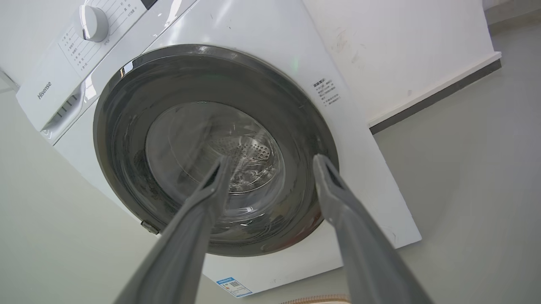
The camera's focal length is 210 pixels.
Operator: Say the depth of pixel column 442, row 191. (Unit: mm) Return JSON.
Robot: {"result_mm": 583}
Operator: Where along the depth axis is pixel column 257, row 269, counting from the camera? (Unit: mm) Return JSON.
Robot: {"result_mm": 618}
Operator: Distance of pixel column 417, row 188 relative to pixel column 275, row 289? (Unit: mm) Return JSON.
Robot: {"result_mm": 561}
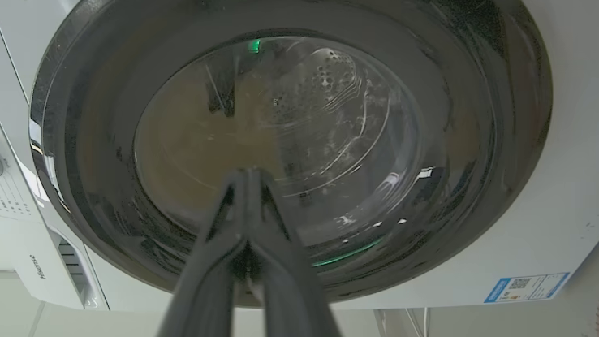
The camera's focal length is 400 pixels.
Operator: Say the depth of pixel column 52, row 79. (Unit: mm) Return JSON.
Robot: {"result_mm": 293}
Operator: Where along the depth axis is pixel column 355, row 32, counting from the camera? (Unit: mm) Return JSON.
Robot: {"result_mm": 308}
Operator: Distance of pixel column 552, row 84 relative to pixel column 355, row 32? (Unit: mm) Return JSON.
Robot: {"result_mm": 189}
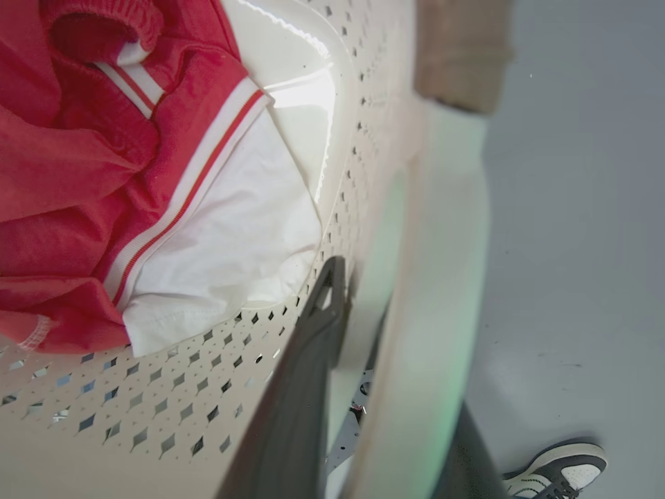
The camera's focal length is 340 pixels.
Operator: Say the depth of pixel column 553, row 340. (Unit: mm) Return JSON.
Robot: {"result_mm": 460}
Operator: Where along the depth axis is pixel column 276, row 292, counting from the camera? (Unit: mm) Return JSON.
Robot: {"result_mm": 230}
Operator: Distance of pixel column 507, row 187 relative to pixel column 553, row 340? (Unit: mm) Return JSON.
Robot: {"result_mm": 228}
